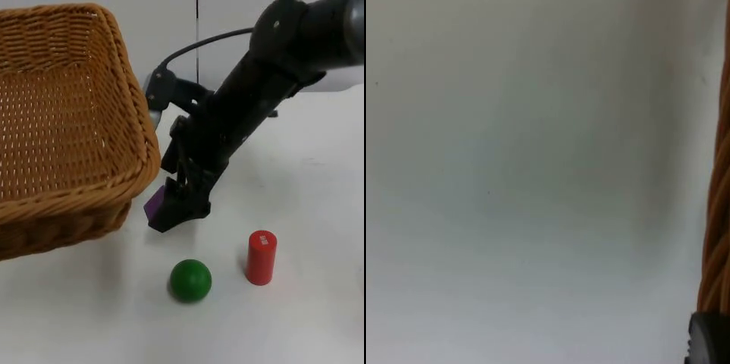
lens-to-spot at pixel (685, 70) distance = 34 centimeters
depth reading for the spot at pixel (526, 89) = 29 centimeters
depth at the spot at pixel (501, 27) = 28 centimeters
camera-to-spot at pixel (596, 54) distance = 31 centimeters
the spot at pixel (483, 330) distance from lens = 30 centimeters
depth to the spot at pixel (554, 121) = 30 centimeters
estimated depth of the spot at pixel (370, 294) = 27 centimeters
